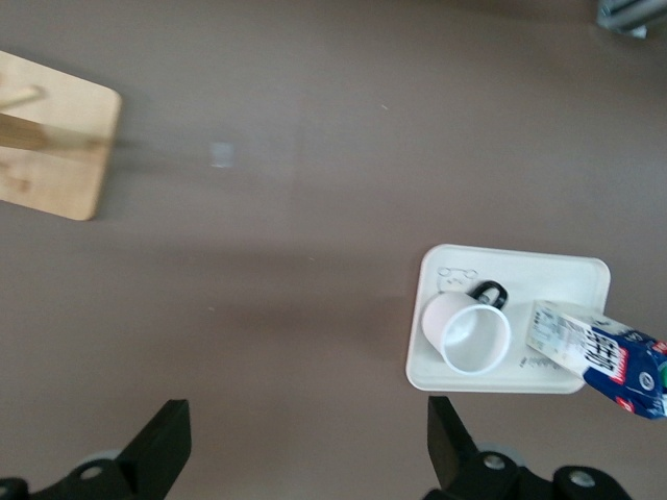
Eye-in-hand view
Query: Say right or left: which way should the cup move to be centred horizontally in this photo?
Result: left
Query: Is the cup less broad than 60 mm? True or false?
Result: false
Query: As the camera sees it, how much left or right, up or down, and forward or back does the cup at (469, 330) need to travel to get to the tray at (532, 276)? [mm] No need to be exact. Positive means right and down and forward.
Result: (94, -81, 0)
